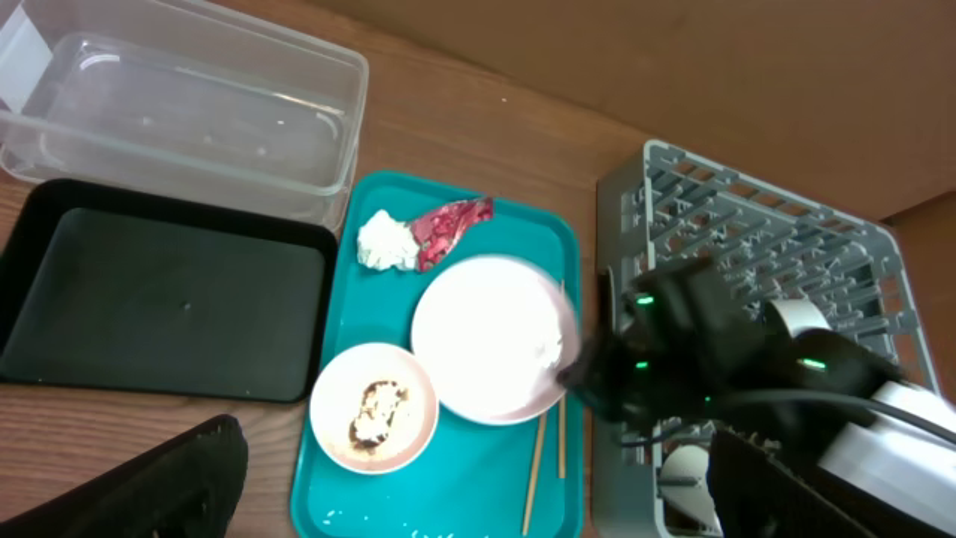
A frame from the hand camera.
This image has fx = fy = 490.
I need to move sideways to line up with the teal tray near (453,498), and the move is 1.1 in to the left.
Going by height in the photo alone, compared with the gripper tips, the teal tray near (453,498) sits lower.
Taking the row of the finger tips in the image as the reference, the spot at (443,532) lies below it.
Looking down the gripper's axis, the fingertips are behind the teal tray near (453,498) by 10.7 in.
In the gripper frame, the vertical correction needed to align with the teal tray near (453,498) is 13.9 in down.
